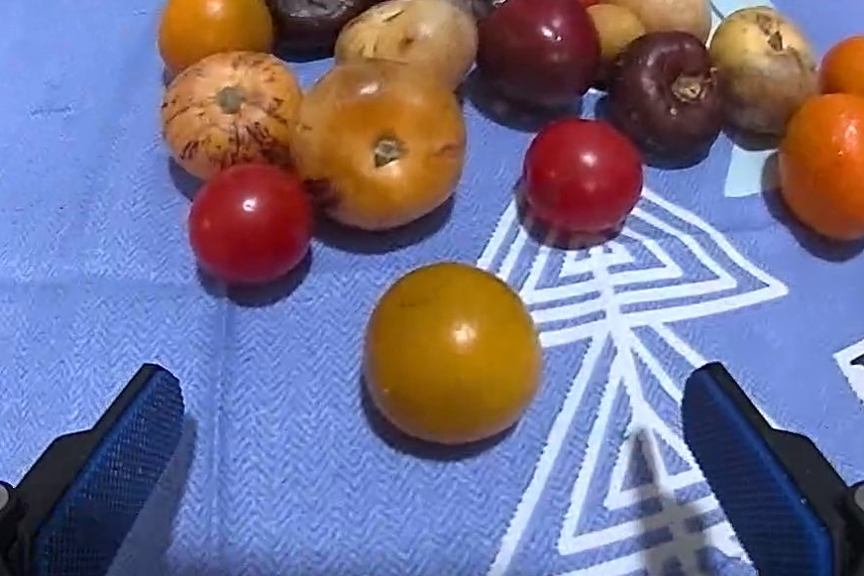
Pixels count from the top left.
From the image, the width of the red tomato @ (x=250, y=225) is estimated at 3.0 cm.
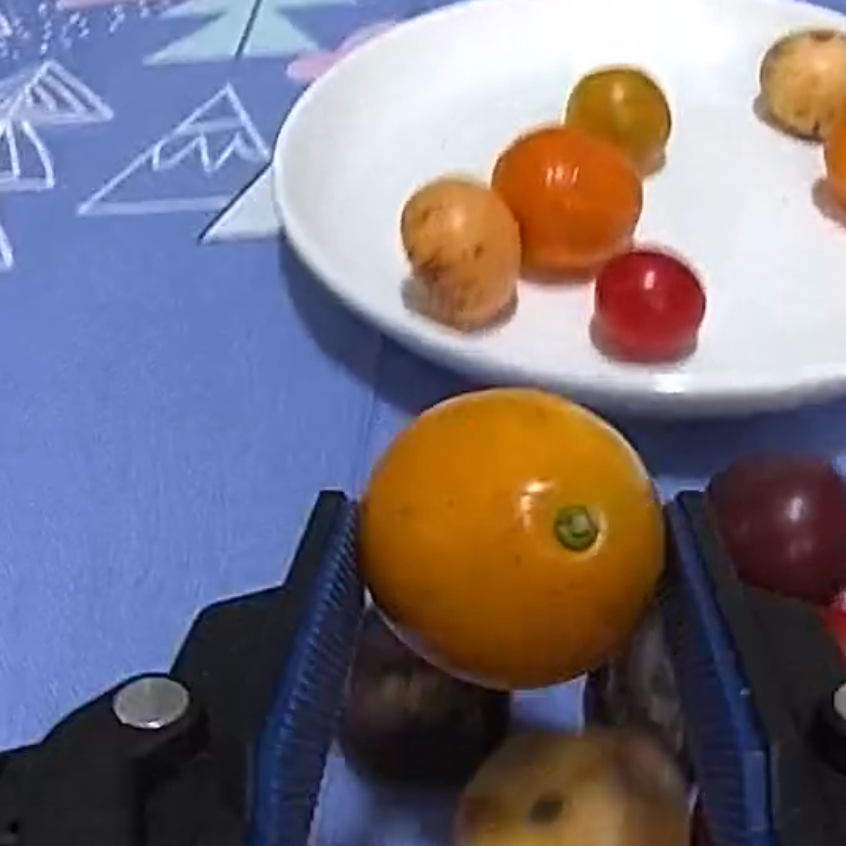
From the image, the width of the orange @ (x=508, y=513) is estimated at 3.6 cm.
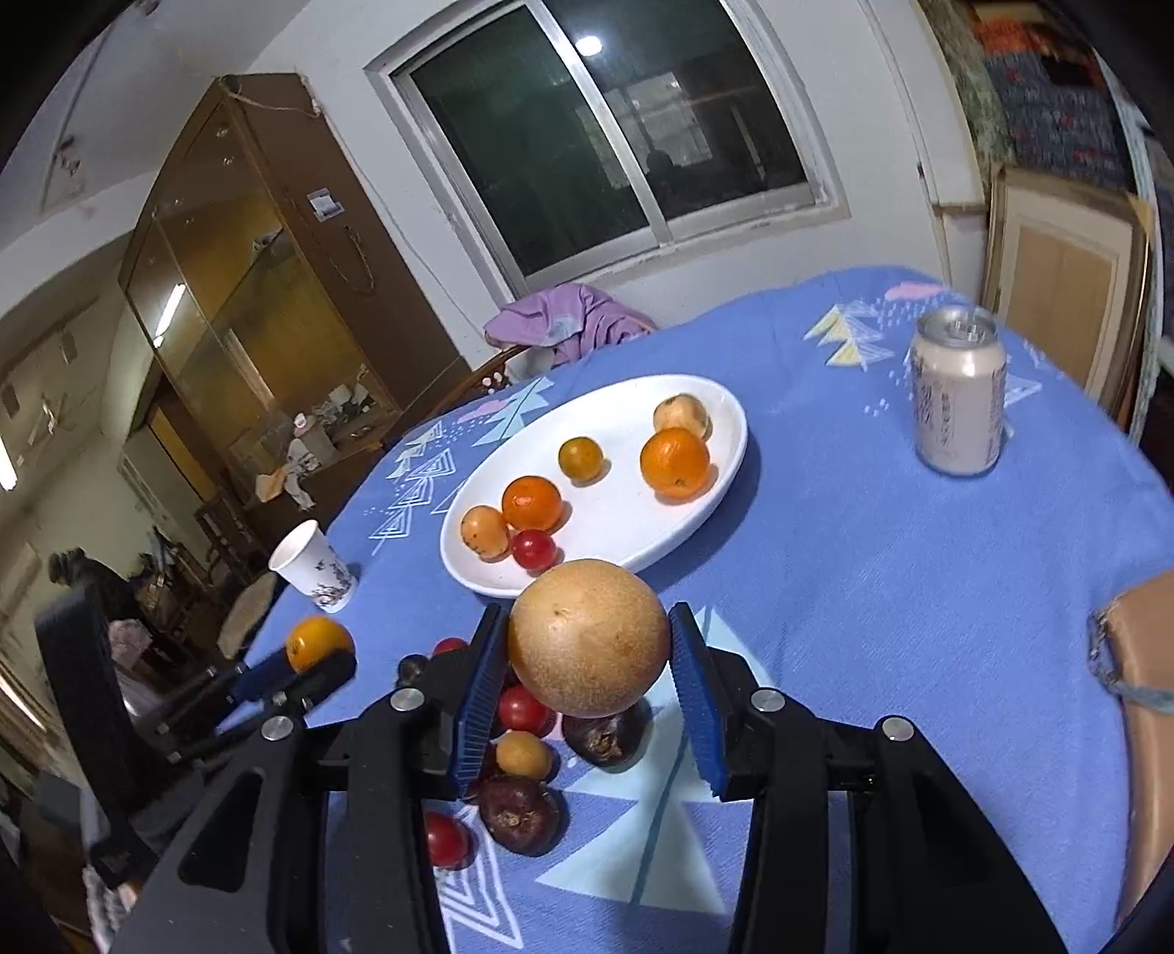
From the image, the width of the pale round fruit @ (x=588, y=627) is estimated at 4.2 cm.
